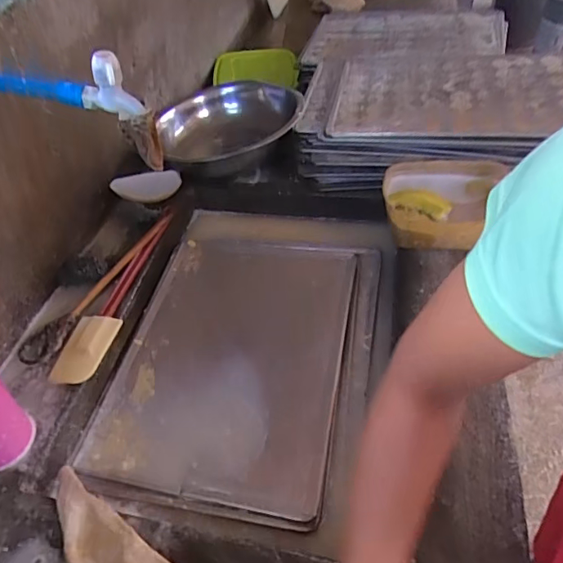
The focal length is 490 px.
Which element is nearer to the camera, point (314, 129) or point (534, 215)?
point (534, 215)

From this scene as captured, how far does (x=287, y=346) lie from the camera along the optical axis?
30.31 inches

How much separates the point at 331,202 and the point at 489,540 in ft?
1.984

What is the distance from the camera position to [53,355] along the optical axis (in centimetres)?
70.2

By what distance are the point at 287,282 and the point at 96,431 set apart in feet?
1.245

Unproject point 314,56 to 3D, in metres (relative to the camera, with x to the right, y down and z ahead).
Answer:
(0.078, -0.539, 1.176)

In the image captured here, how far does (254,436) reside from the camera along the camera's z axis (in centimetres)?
66.4

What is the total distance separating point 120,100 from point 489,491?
0.577 m

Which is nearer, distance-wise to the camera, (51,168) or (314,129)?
(51,168)

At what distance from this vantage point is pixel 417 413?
0.380m

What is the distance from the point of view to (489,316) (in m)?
0.294

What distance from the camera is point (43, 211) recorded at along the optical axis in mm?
765

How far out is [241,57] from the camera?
1327 mm

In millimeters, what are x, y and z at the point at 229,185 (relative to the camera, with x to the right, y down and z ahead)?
(-105, -193, 975)

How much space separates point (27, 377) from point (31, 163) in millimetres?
320

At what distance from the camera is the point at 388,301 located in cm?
82.2

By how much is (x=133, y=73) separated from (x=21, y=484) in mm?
756

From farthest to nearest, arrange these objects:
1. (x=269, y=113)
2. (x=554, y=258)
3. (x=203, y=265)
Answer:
(x=269, y=113), (x=203, y=265), (x=554, y=258)

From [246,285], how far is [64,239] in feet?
1.035

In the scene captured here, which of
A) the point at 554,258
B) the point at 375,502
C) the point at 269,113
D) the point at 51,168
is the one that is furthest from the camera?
the point at 269,113

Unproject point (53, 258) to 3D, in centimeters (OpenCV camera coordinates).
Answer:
(-37.1, -3.7, 78.1)

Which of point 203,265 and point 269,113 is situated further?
point 269,113

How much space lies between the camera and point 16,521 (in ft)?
1.783
